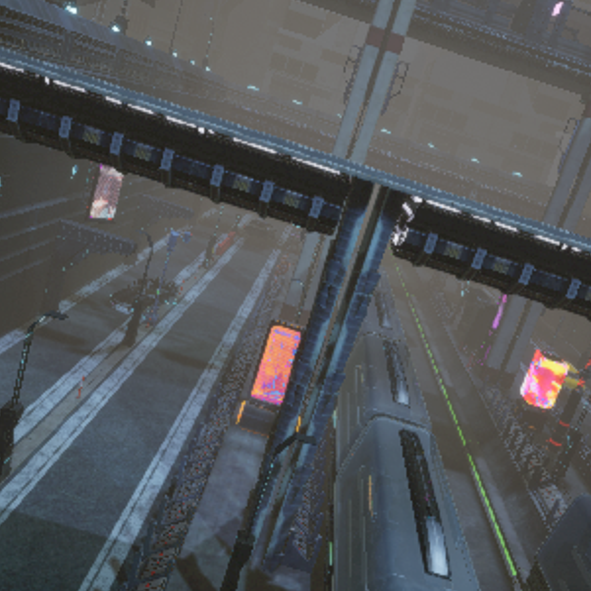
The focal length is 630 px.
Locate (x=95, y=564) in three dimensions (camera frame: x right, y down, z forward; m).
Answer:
(-5.35, 7.25, 17.76)

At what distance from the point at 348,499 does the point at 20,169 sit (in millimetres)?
17782

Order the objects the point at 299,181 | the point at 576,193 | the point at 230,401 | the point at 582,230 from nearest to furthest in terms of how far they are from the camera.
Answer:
the point at 299,181
the point at 230,401
the point at 576,193
the point at 582,230

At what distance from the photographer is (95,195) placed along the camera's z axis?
111 ft

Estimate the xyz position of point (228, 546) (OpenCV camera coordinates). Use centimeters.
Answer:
(-197, 769, 1987)

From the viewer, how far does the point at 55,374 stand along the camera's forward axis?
88.0 feet

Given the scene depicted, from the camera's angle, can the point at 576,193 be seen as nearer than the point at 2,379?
No

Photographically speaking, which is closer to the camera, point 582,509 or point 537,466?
point 582,509

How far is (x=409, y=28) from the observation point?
38.8 metres

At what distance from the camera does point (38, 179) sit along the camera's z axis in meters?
27.1

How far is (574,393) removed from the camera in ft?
106

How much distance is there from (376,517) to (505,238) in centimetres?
773

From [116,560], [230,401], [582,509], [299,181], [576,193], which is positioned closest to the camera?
[299,181]

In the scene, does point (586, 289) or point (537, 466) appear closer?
point (586, 289)

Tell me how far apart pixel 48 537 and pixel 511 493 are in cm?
2069

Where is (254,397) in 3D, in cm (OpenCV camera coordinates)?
(-164, 424, 2683)

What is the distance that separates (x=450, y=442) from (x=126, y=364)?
17484 millimetres

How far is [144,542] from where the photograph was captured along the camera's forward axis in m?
18.2

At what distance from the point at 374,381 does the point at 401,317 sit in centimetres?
3121

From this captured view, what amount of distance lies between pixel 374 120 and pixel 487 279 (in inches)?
928

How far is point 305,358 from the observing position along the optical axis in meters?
17.4

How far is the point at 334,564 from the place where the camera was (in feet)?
57.4

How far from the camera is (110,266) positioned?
4142 cm
